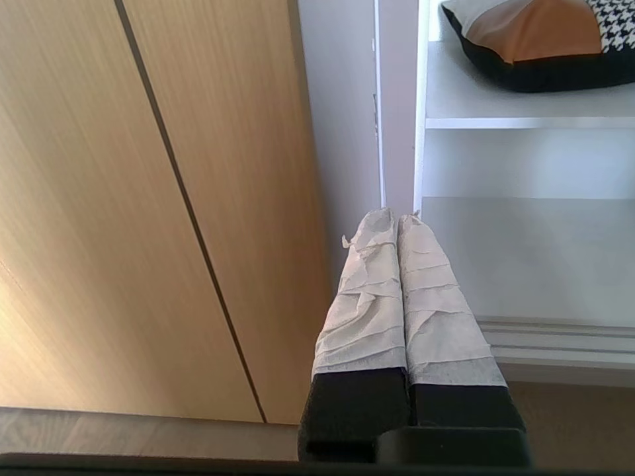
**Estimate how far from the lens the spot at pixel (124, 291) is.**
660 mm.

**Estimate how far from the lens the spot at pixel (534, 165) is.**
1147 mm.

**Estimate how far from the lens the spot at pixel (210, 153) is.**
497 mm.

